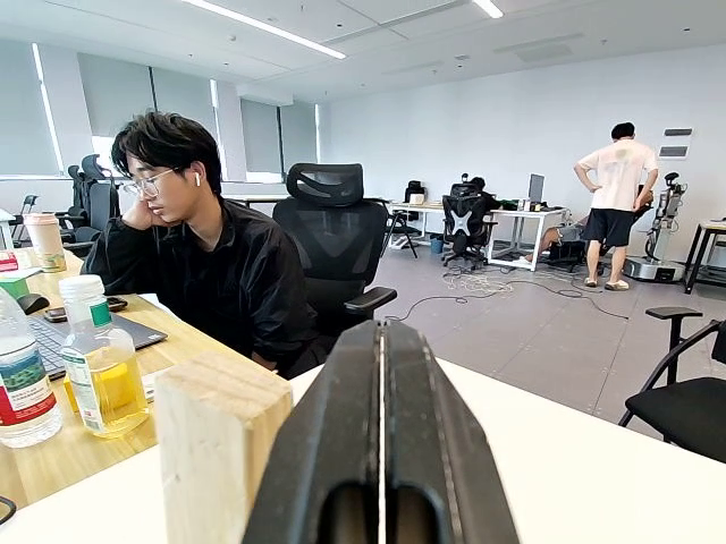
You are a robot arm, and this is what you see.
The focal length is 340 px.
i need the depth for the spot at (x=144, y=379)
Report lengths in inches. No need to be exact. I'd estimate 22 inches.
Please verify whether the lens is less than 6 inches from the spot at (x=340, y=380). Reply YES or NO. YES
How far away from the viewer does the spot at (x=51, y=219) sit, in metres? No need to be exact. Roughly 1.10 metres from the viewpoint.
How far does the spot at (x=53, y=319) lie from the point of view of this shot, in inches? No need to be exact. 30 inches from the camera.
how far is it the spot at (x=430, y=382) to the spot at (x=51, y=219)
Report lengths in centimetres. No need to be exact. Estimated: 150 centimetres.
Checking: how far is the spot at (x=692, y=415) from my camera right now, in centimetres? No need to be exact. Depth: 95 centimetres.
